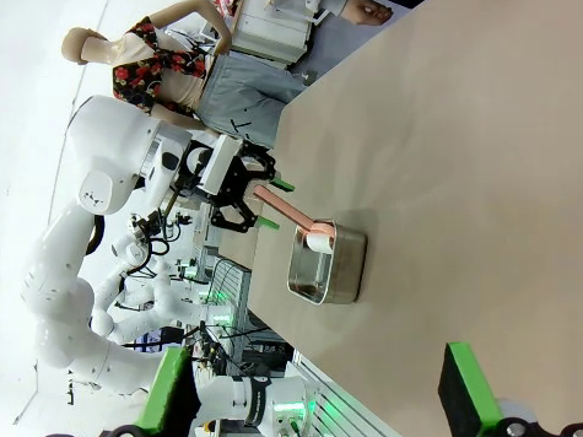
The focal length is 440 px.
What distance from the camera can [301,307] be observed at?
0.85 meters

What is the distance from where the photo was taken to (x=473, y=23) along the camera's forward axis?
1.577 ft

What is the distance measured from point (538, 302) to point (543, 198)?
0.09 m

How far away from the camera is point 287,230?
1.01 meters

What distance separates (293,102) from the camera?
1.18 meters

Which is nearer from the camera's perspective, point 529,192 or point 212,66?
point 529,192

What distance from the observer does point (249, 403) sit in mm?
1022

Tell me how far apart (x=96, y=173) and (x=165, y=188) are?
107 mm

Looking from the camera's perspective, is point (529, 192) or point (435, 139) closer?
point (529, 192)

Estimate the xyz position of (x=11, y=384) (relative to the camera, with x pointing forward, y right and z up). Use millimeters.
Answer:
(4314, -3386, -1910)

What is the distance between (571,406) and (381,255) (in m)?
0.35

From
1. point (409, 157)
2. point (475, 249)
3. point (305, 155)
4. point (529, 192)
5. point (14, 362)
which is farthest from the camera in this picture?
point (14, 362)

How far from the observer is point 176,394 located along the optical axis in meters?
0.12

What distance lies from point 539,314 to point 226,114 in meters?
1.51

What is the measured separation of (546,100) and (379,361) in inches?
14.60

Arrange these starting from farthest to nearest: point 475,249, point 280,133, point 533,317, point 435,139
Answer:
point 280,133 → point 435,139 → point 475,249 → point 533,317

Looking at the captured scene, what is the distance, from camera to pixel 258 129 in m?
1.75

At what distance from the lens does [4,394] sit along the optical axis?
4.16 meters

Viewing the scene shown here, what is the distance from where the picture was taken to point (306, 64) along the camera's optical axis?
4.19 meters

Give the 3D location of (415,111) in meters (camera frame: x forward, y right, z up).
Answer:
(0.579, 0.167, 0.148)

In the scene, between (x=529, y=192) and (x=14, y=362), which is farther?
(x=14, y=362)

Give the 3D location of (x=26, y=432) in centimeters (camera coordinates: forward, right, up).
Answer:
(358.1, -274.5, -210.7)

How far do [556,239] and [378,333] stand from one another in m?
0.29
